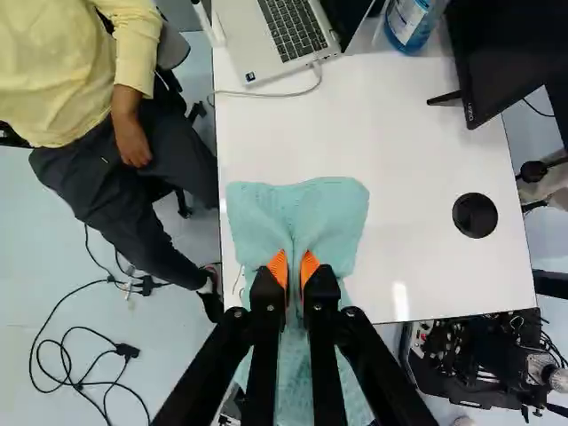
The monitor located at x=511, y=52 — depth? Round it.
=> It's roughly 0.29 meters from the lens.
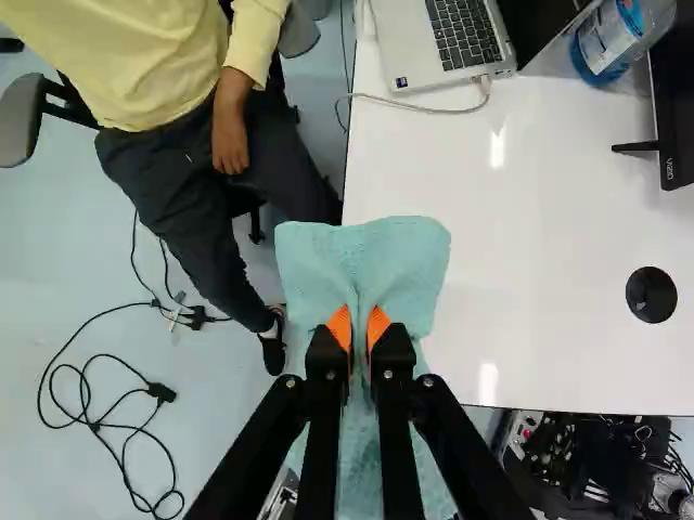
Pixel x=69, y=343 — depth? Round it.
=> It's roughly 1.21 meters from the lens.
